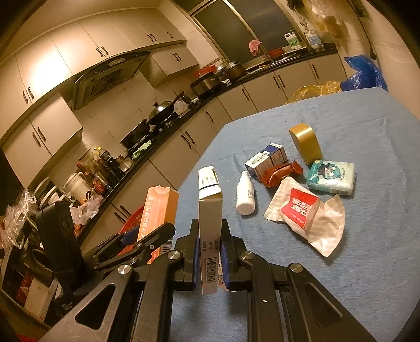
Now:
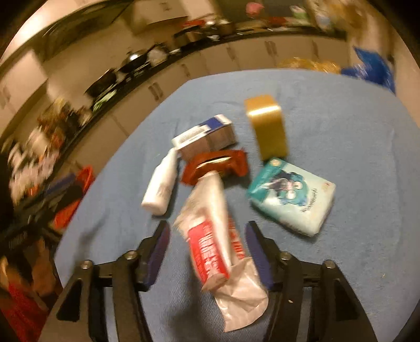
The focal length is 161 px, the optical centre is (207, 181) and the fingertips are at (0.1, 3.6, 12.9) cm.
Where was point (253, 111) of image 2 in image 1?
[298, 134]
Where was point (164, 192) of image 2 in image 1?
[252, 196]
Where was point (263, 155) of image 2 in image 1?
[307, 161]
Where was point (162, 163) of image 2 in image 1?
[241, 180]
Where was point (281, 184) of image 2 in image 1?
[324, 170]
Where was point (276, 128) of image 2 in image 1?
[314, 141]
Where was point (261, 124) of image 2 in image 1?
[304, 141]
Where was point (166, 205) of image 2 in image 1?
[254, 205]
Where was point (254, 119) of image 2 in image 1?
[299, 139]
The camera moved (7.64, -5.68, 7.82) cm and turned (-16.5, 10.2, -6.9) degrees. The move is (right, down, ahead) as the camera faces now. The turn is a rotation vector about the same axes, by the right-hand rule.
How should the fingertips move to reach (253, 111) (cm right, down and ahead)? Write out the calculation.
Same point in image 1: (298, 134)
Lens distortion: too large to triangulate
Estimated depth ≈ 13.1 cm
Right of the camera ≈ 4.2 cm
Down from the camera ≈ -6.3 cm
From the fingertips = (right, down, depth) - fingertips = (4.2, -6.3, 13.1) - (0.1, 3.6, 12.9) = (4.1, -9.9, 0.2) cm
If I closed now, would that point be between the fingertips? no
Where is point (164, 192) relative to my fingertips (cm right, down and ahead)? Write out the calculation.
Same point in image 1: (252, 196)
Lens distortion: small
With the camera's turn undone = (252, 196) rotated by (16.5, -10.2, 6.9) degrees = (223, 153)
Parallax in x = 223 - 164 = 59 px
Pixels from centre = 223 - 207 = 16 px
Depth = (focal length · move right - pixels from centre · move ahead) / parallax = (161 · 7.64 - 16 · 7.82) / 59 = (1230.04 - 125.12) / 59 = 1104.92 / 59 = 18.7 cm
Right of the camera = (x - centre x) · depth / focal length = (164 - 207) · 18.7 / 161 = -5.0 cm
Down from the camera = (y - centre y) · depth / focal length = (192 - 181) · 18.7 / 161 = 1.3 cm
From the fingertips = (right, down, depth) - fingertips = (-5.0, 1.3, 18.7) - (0.1, 3.6, 12.9) = (-5.1, -2.3, 5.8) cm
If I closed now, would that point be between the fingertips? no
